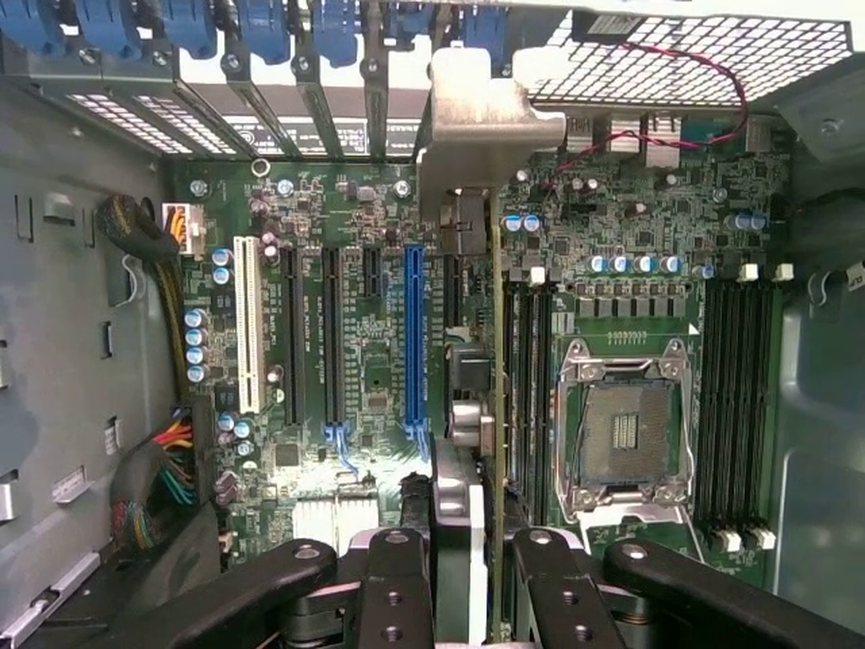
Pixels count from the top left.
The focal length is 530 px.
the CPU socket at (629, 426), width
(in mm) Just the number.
77
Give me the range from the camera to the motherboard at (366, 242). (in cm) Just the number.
27.0
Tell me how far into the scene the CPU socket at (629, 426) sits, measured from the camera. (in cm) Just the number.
29.1
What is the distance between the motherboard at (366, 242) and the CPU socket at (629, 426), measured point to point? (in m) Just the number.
0.173
